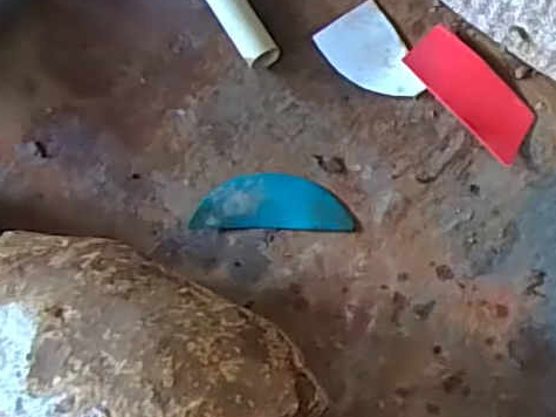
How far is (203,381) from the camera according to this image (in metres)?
0.375

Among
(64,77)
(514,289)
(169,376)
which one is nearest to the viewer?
(169,376)

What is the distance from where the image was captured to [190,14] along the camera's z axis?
542mm

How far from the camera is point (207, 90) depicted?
1.789 ft

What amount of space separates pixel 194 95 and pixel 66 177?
12.1 centimetres

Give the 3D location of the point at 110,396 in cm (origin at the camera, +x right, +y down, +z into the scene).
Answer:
(-8.5, 9.7, 37.2)

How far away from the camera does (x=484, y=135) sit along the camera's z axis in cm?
49.8

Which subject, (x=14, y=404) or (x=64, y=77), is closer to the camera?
(x=14, y=404)

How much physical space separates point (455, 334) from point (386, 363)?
5.5 centimetres

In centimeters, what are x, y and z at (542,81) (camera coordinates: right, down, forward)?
(19.5, -9.3, 49.5)

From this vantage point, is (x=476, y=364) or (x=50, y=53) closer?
(x=476, y=364)

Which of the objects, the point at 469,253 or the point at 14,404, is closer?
the point at 14,404

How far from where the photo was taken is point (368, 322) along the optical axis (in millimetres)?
508

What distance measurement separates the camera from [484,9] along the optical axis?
19.83 inches

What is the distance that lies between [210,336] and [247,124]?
0.197m

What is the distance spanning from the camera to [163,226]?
0.545 m

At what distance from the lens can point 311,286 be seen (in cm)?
51.5

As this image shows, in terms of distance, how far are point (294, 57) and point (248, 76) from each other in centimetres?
3.8

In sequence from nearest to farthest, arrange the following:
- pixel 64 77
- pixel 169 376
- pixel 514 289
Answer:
pixel 169 376 → pixel 514 289 → pixel 64 77

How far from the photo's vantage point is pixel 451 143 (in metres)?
0.505

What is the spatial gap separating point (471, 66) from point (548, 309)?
0.610 ft

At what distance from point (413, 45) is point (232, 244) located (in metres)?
0.203

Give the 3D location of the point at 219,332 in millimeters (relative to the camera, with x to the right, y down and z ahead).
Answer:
(-32, 71, 404)
